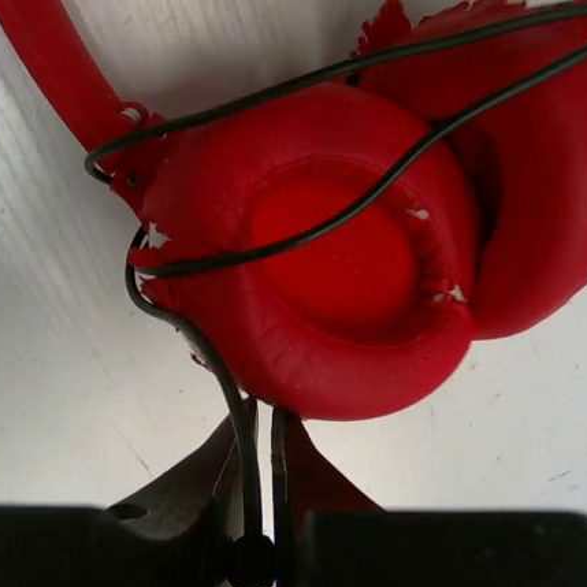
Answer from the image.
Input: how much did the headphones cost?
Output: can't tell from the photo.
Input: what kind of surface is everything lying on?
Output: it's a whitish surface with some small dark scuffs and scratches.
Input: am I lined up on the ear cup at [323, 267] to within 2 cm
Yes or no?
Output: no
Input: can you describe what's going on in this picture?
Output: a pair of red headphones with worn, peeling padding lies on a pale surface, with a black cable looping across it. the dark jaws of a gripper reach in from the bottom edge, right next to one of the ear cushions.
